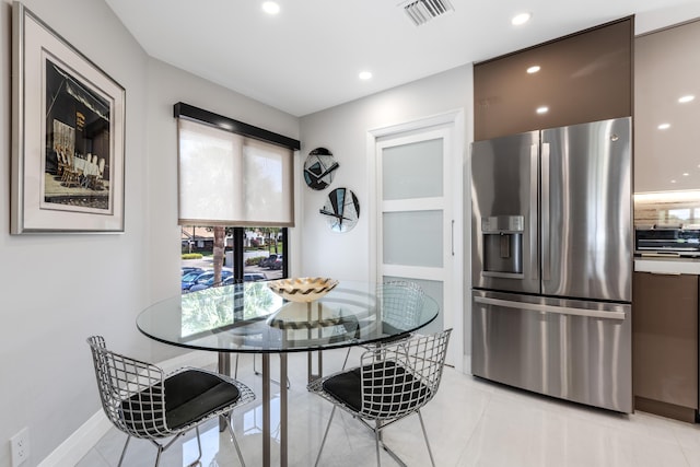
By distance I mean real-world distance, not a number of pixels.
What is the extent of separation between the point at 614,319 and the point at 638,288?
29cm

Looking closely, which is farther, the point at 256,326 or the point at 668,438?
the point at 668,438

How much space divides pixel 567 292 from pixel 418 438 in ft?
4.48

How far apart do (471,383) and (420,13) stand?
2.70m

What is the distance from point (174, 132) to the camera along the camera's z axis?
2641mm

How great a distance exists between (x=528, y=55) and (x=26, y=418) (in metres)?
3.68

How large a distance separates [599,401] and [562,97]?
2.09 meters

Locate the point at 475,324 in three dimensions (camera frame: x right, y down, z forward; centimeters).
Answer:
(99, 72, 253)

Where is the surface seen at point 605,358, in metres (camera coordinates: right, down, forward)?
(1.64, 0.80, 2.05)

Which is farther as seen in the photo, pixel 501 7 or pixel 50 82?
pixel 501 7

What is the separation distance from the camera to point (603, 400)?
6.72 feet

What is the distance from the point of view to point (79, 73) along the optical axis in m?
1.68

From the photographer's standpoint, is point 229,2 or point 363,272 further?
point 363,272

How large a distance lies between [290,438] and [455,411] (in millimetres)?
1091

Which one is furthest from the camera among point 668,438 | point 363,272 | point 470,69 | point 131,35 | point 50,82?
point 363,272

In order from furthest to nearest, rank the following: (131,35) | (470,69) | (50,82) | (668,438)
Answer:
(470,69)
(131,35)
(668,438)
(50,82)

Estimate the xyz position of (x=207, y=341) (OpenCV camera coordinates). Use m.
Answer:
(-0.58, 0.44, 1.30)

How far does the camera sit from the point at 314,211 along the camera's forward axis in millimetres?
3762

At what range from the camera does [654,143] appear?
2264mm

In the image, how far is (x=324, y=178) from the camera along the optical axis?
3635mm

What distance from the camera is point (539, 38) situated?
7.65 ft

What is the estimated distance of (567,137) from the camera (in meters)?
2.13

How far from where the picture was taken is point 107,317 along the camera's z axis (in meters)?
1.97
